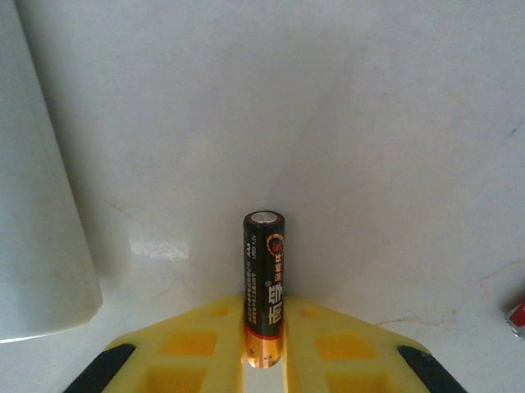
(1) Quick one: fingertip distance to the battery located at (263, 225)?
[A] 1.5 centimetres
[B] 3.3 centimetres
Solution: [B]
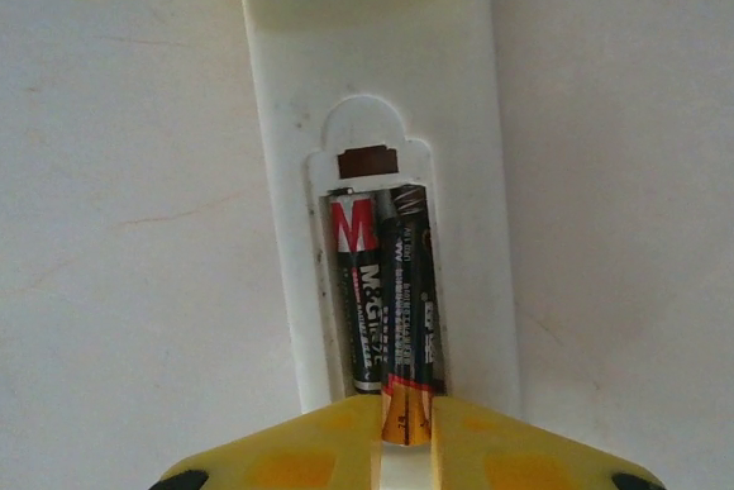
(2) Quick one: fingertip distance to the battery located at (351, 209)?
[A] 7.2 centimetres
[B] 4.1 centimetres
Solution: [B]
